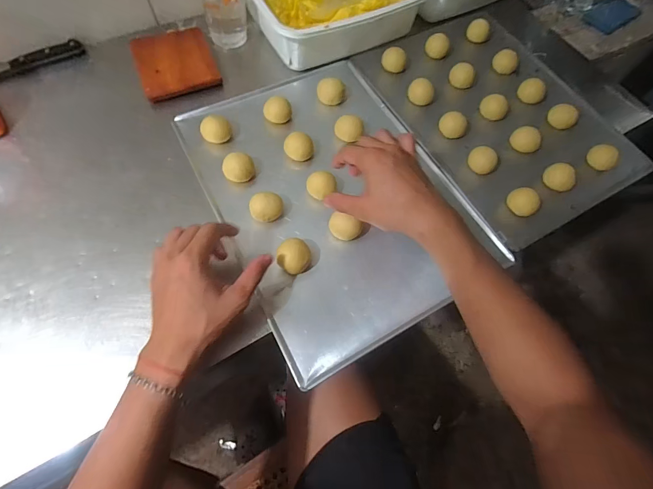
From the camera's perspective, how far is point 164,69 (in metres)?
0.565

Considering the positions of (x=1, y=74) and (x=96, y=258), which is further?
(x=1, y=74)

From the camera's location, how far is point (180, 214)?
18.50 inches

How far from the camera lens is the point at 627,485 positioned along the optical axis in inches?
9.67

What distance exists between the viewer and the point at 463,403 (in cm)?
109.6

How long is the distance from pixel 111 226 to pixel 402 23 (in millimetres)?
607

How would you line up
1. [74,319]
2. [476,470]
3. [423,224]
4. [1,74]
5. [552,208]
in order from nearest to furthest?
[423,224] → [74,319] → [552,208] → [1,74] → [476,470]

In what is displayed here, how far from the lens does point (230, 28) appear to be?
0.603 meters

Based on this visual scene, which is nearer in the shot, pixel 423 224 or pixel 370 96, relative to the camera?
pixel 423 224

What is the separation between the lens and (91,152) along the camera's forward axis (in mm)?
517

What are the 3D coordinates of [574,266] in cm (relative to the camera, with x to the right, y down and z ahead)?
(97.7, 8.6, 131.0)

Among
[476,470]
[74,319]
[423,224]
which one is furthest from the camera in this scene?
[476,470]

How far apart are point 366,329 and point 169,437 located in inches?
9.03

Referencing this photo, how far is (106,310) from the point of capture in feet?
1.363

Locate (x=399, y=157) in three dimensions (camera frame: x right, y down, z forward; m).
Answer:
(0.082, -0.097, 0.377)

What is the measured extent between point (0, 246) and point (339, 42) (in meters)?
0.553

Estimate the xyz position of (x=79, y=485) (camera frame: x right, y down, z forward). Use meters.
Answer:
(-0.209, 0.205, 0.302)

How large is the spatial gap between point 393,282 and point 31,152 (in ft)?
1.818

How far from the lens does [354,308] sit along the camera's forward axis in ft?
1.427

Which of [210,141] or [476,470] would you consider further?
[476,470]

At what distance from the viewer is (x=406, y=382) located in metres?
1.168

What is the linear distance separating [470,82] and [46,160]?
0.683 m

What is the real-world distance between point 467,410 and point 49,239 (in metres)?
1.162
